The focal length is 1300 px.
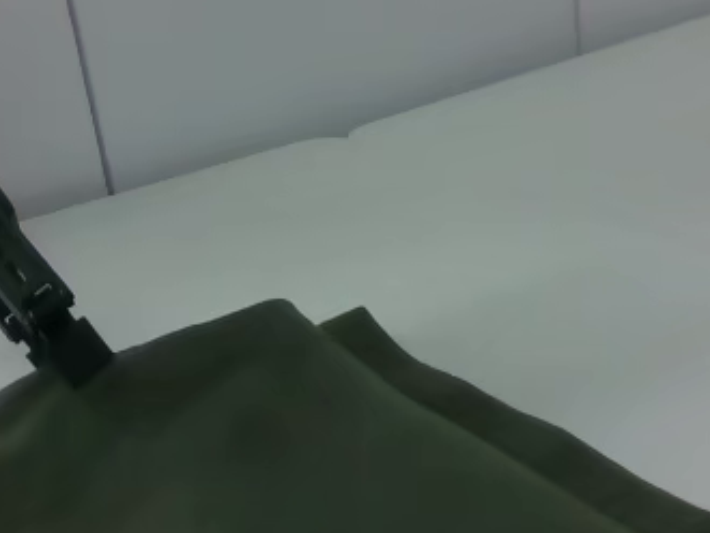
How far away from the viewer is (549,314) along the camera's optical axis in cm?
54.7

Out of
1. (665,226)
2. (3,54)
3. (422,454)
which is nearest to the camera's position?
(422,454)

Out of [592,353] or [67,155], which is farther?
[67,155]

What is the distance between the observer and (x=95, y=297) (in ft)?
2.118

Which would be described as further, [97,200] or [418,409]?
[97,200]

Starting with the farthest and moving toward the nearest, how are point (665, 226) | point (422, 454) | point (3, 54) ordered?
point (3, 54) → point (665, 226) → point (422, 454)

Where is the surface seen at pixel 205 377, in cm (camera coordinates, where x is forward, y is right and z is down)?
(49.9, -5.8, 4.3)

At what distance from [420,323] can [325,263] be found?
9.9cm

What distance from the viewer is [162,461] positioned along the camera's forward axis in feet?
1.474

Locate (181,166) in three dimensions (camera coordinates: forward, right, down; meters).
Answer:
(0.852, -0.114, -0.066)

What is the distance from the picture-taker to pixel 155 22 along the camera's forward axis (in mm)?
821

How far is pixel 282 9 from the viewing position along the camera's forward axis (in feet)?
2.828

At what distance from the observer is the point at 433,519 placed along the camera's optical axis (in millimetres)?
404

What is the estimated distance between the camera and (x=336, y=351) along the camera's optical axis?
1.663 feet

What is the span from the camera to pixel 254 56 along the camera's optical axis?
2.821 ft

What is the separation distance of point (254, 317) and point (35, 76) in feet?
1.055

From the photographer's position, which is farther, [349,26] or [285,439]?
[349,26]

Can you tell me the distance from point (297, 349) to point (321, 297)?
0.305 ft

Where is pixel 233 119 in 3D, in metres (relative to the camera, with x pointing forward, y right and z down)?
(0.864, -0.081, -0.098)

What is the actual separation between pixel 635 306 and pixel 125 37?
0.407 metres

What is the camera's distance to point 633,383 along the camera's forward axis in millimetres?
478

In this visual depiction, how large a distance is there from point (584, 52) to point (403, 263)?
42.7 cm

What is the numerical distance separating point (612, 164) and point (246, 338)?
28.2 cm
